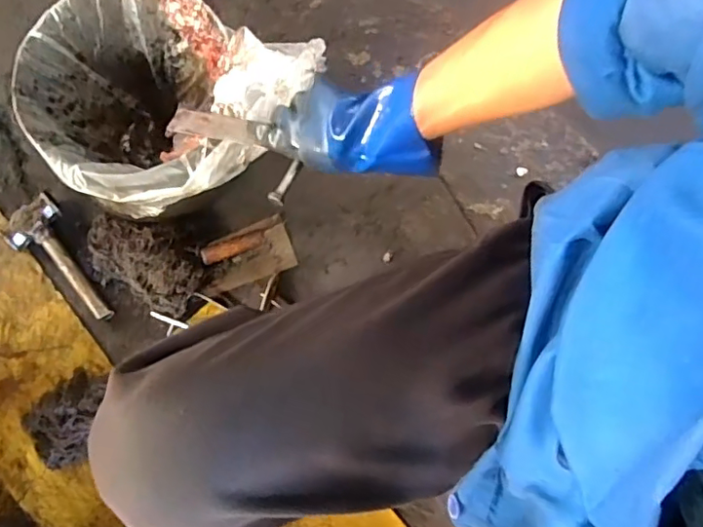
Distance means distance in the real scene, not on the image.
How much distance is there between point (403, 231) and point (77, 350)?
51.2cm

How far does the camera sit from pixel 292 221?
84.8 centimetres

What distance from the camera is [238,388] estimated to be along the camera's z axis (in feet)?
1.02

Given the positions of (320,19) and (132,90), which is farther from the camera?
(320,19)

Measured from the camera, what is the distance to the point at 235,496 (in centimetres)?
30.5

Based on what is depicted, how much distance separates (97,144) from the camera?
2.704 feet

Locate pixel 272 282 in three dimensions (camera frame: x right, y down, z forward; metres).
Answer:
(-0.119, 0.030, 0.820)

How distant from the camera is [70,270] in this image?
788 mm

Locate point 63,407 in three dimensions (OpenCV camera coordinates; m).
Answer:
(-0.390, 0.195, 0.715)

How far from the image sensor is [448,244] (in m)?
0.86

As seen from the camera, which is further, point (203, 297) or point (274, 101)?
point (203, 297)

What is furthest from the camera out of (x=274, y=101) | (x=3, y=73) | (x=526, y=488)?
(x=3, y=73)

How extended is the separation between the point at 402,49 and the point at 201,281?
0.50m

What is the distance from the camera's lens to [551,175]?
89.4 cm

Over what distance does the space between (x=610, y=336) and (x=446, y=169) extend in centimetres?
58.5

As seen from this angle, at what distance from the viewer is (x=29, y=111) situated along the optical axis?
2.322 ft

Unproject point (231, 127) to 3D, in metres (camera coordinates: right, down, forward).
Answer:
(-0.150, -0.166, 0.691)

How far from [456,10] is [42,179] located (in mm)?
726

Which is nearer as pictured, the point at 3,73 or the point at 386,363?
the point at 386,363

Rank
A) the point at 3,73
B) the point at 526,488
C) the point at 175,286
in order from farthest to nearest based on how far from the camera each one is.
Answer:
the point at 3,73
the point at 175,286
the point at 526,488

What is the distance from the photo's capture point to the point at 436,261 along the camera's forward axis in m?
0.44

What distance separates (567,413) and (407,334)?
0.11 m

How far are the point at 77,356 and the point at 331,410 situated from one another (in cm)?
59.7
